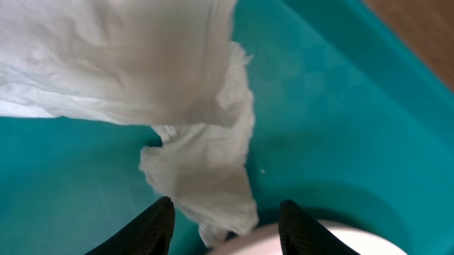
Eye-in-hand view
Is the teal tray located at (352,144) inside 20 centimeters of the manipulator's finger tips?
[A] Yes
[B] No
A
